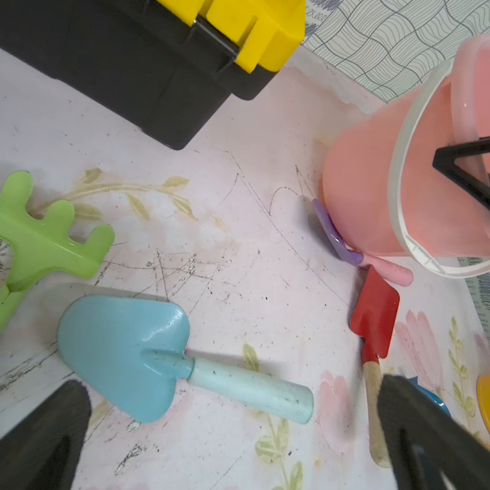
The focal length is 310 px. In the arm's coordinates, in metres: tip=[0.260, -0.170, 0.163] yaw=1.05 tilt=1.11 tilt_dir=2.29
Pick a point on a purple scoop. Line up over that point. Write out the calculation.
Purple scoop: at (348, 255)
Going straight down, the gripper lands at: (114, 407)
Gap right in the picture ≈ 0.243 m
Gap up in the picture ≈ 0.152 m
Picture right, in the arm's axes = (cos(yaw), sin(yaw)) = (cos(1.05), sin(1.05)) = (0.498, 0.867)
Picture up, in the arm's axes = (-sin(yaw), cos(yaw)) = (-0.867, 0.498)
Move = gap right × picture right + gap up × picture up = 0.243 × (0.498, 0.867) + 0.152 × (-0.867, 0.498) = (-0.011, 0.286) m
Goal = tip + move = (0.260, -0.170) + (-0.011, 0.286) = (0.249, 0.116) m
Distance to move = √((-0.011)² + 0.286²) = 0.286 m
Lined up before the move (within 0.02 m)? 0.286 ≥ 0.02, so no
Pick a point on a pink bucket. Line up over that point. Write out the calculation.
Pink bucket: at (437, 203)
Going straight down, the gripper lands at: (114, 407)
Gap right in the picture ≈ 0.219 m
Gap up in the picture ≈ 0.149 m
Picture right, in the arm's axes = (cos(yaw), sin(yaw)) = (cos(1.05), sin(1.05)) = (0.498, 0.867)
Picture up, in the arm's axes = (-sin(yaw), cos(yaw)) = (-0.867, 0.498)
Move = gap right × picture right + gap up × picture up = 0.219 × (0.498, 0.867) + 0.149 × (-0.867, 0.498) = (-0.020, 0.264) m
Goal = tip + move = (0.260, -0.170) + (-0.020, 0.264) = (0.240, 0.094) m
Distance to move = √((-0.020)² + 0.264²) = 0.265 m
Lined up before the move (within 0.02 m)? 0.265 ≥ 0.02, so no
